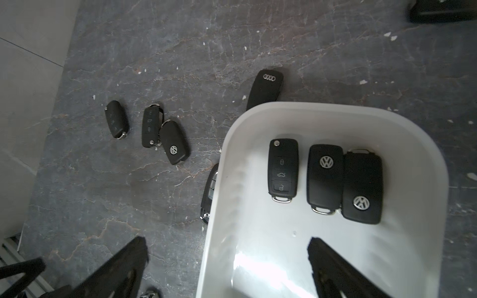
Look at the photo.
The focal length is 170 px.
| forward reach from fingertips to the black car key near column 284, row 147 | 4in. |
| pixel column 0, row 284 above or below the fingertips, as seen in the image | Below. |
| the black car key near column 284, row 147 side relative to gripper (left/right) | Right. |
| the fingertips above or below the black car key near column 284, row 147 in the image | Below. |
